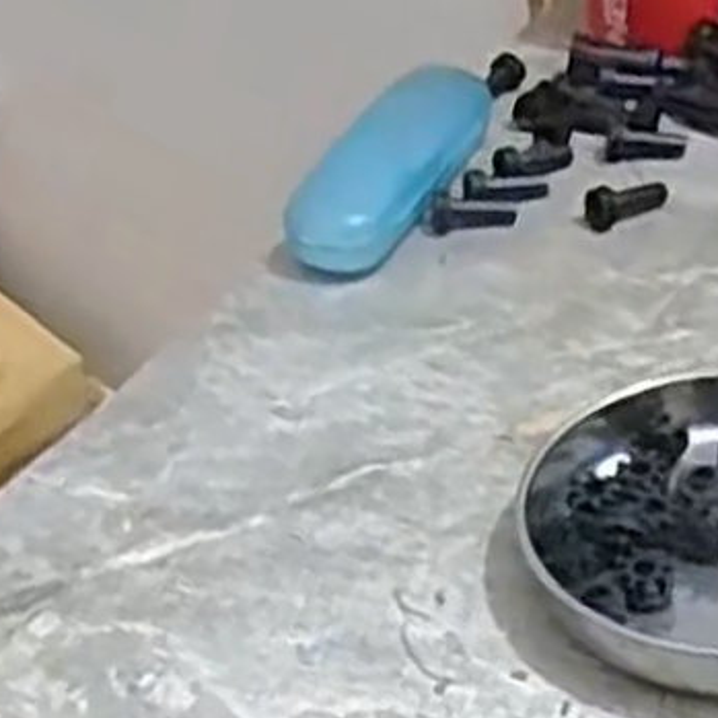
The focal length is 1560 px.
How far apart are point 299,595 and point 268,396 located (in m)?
0.12

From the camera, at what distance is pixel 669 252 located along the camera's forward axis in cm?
68.3

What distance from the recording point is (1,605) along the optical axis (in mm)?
544

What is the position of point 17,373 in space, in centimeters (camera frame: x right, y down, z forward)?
(-29.6, 1.3, 137.4)

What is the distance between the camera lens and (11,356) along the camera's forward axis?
1.38m

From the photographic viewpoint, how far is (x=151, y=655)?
516mm

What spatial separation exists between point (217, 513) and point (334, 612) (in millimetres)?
72

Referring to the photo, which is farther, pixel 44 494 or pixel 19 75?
pixel 19 75

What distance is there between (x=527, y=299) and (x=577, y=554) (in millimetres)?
181

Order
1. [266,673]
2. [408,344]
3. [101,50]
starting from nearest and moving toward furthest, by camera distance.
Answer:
[266,673] < [408,344] < [101,50]

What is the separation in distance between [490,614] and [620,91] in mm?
361

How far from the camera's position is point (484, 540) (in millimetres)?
540

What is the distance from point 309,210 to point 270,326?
0.190ft

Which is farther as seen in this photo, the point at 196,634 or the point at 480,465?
the point at 480,465

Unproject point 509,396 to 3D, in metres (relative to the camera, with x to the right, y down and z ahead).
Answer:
(0.059, 0.014, 0.608)

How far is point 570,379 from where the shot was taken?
2.012 ft

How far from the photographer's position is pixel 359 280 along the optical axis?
2.253 ft

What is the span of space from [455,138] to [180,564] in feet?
0.91

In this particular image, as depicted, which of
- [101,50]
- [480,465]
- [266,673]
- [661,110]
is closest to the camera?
[266,673]

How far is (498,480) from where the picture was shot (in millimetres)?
566

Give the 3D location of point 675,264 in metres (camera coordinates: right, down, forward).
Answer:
(0.137, -0.041, 0.674)

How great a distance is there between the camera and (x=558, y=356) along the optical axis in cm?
62.8

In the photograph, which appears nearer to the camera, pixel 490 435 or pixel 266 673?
pixel 266 673
